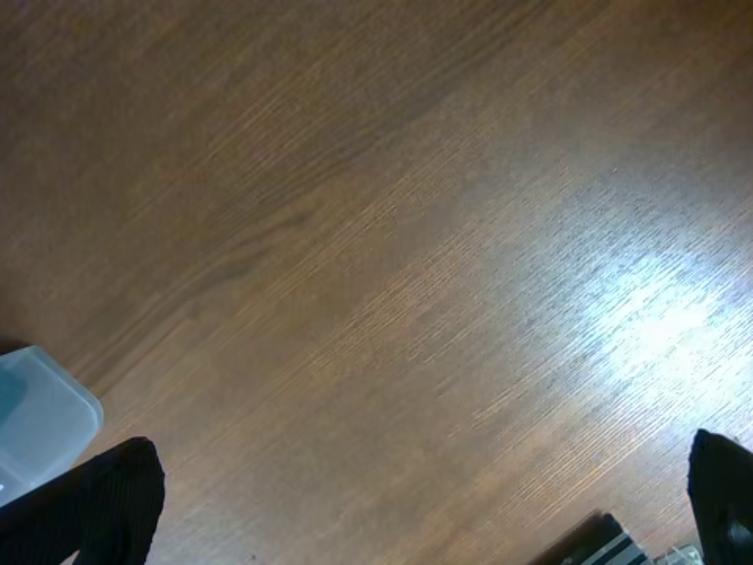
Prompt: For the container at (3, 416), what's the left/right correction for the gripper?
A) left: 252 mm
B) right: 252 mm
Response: A

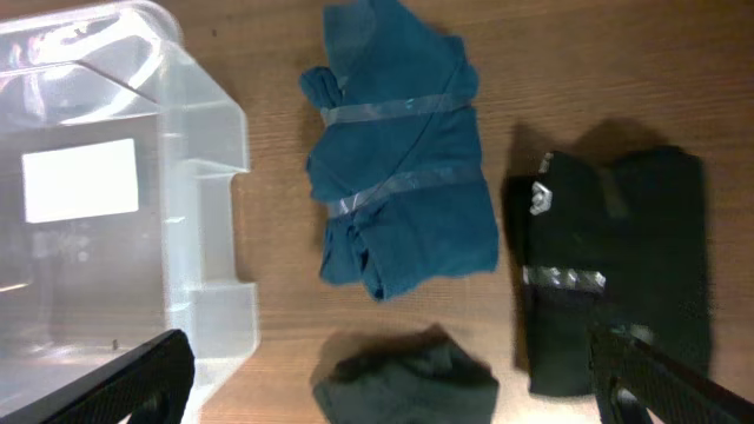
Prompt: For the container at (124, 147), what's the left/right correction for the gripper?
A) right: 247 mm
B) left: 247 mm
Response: B

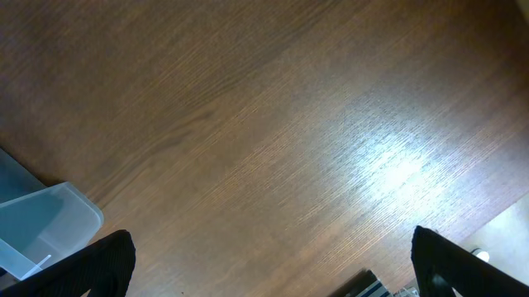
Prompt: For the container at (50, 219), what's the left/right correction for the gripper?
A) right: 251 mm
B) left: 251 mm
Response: B

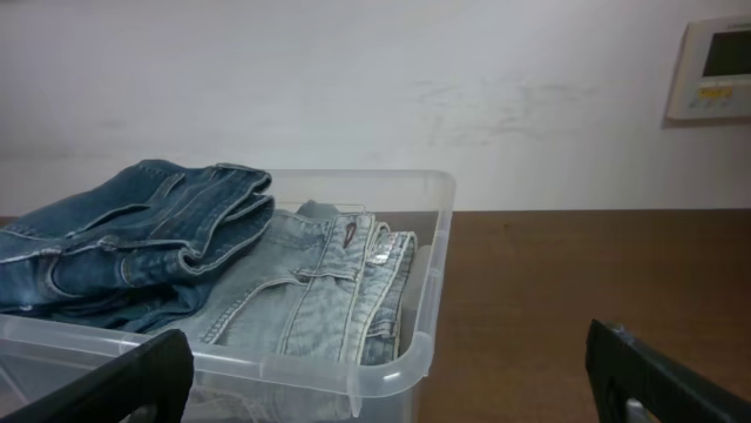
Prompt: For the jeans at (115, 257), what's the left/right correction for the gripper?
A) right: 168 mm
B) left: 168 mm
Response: B

